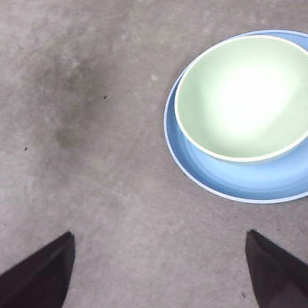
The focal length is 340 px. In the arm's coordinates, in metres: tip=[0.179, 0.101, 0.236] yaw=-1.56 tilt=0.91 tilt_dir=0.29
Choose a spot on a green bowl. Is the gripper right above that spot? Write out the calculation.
Green bowl: at (250, 97)
Spot straight below the gripper: (239, 304)
Offset right in the picture ≈ 0.035 m
Offset up in the picture ≈ 0.213 m
Picture right, in the arm's axes = (cos(yaw), sin(yaw)) = (cos(-1.56), sin(-1.56)) = (0.011, -1.000)
Picture up, in the arm's axes = (-sin(yaw), cos(yaw)) = (1.000, 0.011)
Move = offset right * picture right + offset up * picture up = 0.035 * (0.011, -1.000) + 0.213 * (1.000, 0.011) = (0.213, -0.033) m
Target = tip + move = (0.179, 0.101) + (0.213, -0.033) = (0.392, 0.068) m
Length of the move = sqrt(0.213^2 + (-0.033)^2) = 0.216 m
Lined up (within 0.02 m)? 0.216 >= 0.02, so no
